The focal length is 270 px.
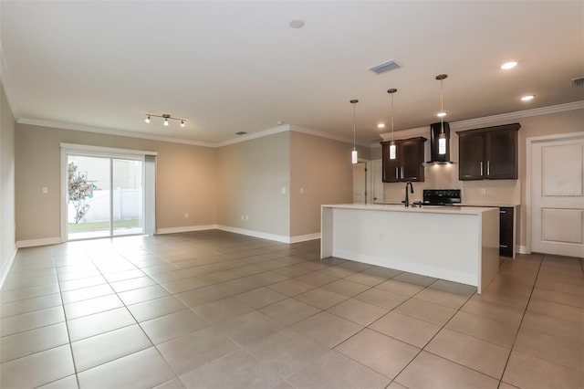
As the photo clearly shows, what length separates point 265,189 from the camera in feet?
22.5

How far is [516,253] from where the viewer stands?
5.20 metres

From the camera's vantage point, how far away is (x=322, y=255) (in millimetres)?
4766

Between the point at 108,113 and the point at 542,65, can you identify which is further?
the point at 108,113

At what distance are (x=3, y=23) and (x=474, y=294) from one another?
17.9ft

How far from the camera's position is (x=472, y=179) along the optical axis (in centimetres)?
565

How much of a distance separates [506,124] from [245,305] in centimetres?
581

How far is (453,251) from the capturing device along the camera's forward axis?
3.57 m

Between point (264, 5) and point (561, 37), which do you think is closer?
point (264, 5)

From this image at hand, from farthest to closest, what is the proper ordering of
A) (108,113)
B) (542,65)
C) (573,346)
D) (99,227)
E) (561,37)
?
(99,227), (108,113), (542,65), (561,37), (573,346)

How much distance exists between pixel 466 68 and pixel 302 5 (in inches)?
93.5

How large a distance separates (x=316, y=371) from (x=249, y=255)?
3392mm

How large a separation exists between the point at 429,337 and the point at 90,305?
3.27 m

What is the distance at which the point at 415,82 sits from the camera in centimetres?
379

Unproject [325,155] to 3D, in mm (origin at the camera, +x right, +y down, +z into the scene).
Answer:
(862, -1003, 7062)

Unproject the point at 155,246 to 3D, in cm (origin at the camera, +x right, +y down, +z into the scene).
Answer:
(-292, 110, 585)

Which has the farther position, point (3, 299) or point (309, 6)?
point (3, 299)

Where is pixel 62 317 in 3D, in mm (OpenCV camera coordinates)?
(-2167, 1159, 2578)

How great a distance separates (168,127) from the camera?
6.52 metres

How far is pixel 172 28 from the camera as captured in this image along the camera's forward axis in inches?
101

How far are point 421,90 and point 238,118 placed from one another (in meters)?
3.42

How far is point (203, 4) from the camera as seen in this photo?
87.7 inches

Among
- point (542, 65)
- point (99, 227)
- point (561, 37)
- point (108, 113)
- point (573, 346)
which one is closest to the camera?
point (573, 346)
